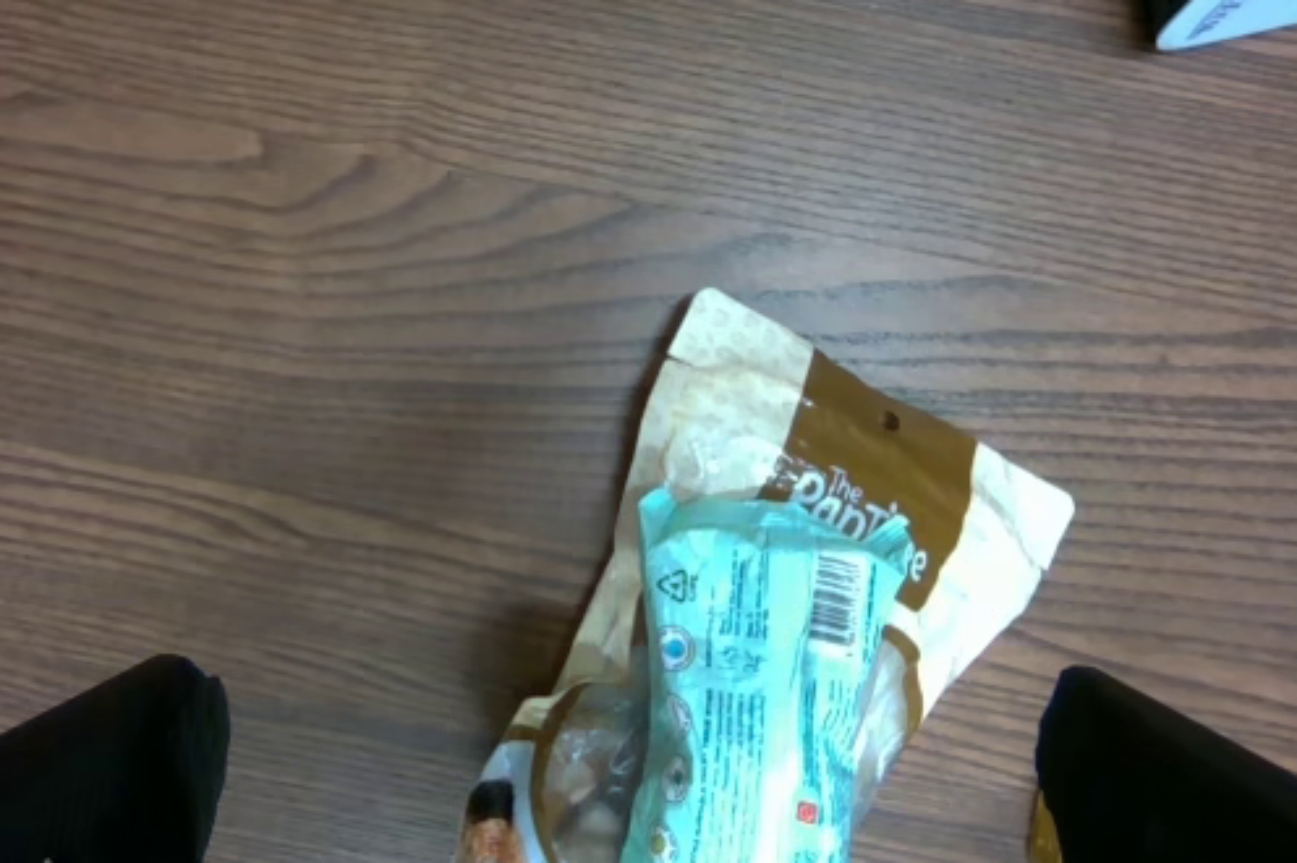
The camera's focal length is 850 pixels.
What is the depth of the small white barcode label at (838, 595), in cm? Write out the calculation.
Actual size ~ 2.7 cm
Opposite edges: (832, 652), (843, 555)
Size in the image = sqrt((843 - 832)**2 + (652 - 555)**2) = 98 px
Depth = focal length * actual size / size in the image = 850 * 2.7 / 98 = 23.4 cm
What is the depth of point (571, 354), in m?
0.30
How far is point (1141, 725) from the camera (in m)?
0.08
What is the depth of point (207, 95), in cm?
29.6
